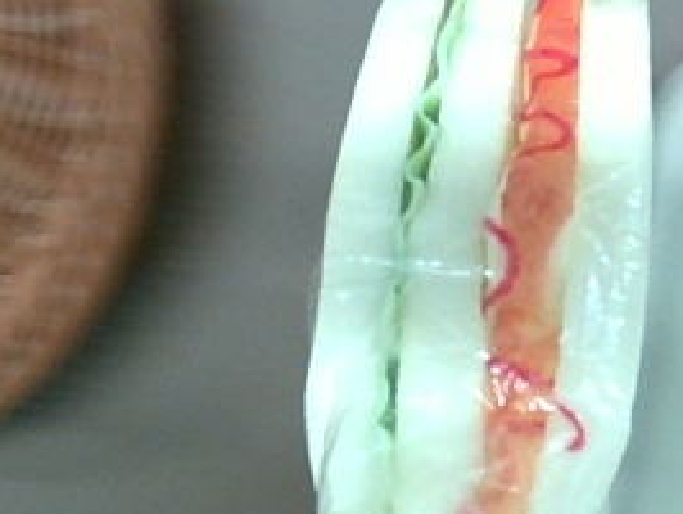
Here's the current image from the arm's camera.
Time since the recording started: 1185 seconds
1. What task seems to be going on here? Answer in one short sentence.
The robot or gripper seems to be reaching for or handling packaged food.
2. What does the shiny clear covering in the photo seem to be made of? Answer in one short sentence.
It seems to be made of thin, clear plastic.
3. Using depth, how far is the spot at [270, 237] from the sandwich at [484, 371]? A rough figure will do. Reply in plain English.
The segment joining the spot at [270, 237] and the sandwich at [484, 371] has a length of 9 inches.
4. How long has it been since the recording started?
1185 seconds
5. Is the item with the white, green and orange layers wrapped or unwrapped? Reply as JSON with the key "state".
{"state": "wrapped"}
6. Pick the farther one: the spot at [311, 309] or the sandwich at [484, 371]. Reply in plain English.
Looking at the spot at [311, 309] and the sandwich at [484, 371], the one further back is the spot at [311, 309].
7. Checking: how far is the spot at [222, 214] from my camera right now? A rough figure will do. Reply in plain English.
The depth at the spot at [222, 214] is 14 inches.
